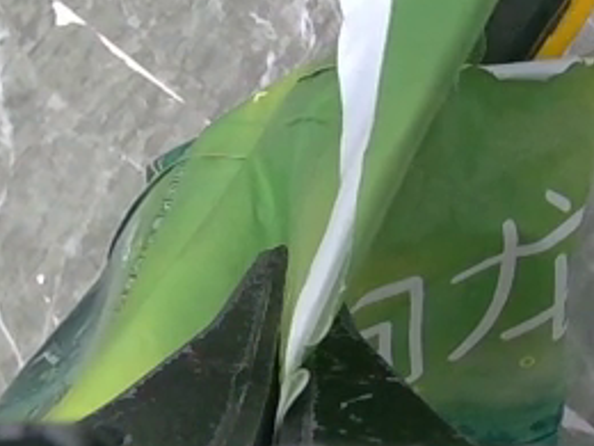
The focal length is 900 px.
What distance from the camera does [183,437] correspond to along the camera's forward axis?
0.079m

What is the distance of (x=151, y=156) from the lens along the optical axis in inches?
16.18

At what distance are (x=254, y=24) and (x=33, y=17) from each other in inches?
4.64

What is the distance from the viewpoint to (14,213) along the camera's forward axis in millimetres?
417

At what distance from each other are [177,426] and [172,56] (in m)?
0.361

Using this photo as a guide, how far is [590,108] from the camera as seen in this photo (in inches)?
6.94

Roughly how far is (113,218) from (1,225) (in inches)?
2.19

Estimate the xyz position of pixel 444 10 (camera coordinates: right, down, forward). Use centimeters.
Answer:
(1.9, -2.8, 11.5)

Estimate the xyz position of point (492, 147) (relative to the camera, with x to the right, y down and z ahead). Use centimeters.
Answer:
(3.7, -1.4, 16.9)

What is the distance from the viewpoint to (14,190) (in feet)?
1.382

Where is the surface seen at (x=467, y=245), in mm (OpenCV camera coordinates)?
(33, 4, 172)

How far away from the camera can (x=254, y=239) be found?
0.523 feet

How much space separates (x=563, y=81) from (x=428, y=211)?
0.039 metres

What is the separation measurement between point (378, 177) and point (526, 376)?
10.4 cm

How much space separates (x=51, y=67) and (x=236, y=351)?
366mm

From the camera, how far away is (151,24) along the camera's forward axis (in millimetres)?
435

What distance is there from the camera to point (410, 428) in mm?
81

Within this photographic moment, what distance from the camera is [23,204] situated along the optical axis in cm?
41.8
